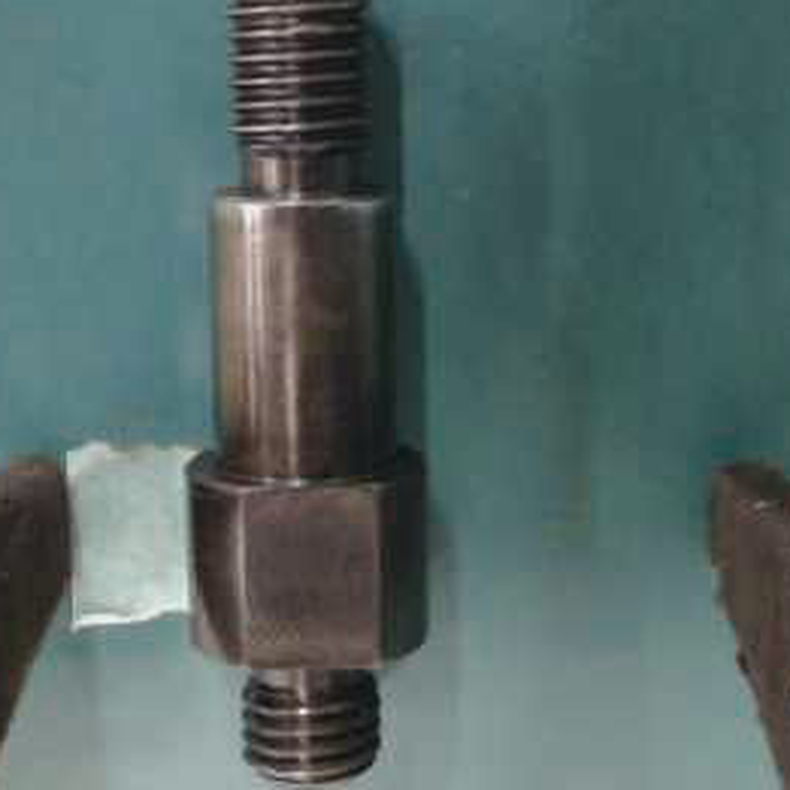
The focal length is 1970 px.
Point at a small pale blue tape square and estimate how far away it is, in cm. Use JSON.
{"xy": [131, 534], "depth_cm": 17.1}
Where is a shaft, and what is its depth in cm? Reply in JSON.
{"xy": [301, 488], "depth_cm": 15.8}
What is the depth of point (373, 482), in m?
0.16
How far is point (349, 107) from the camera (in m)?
0.16
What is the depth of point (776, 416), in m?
0.17
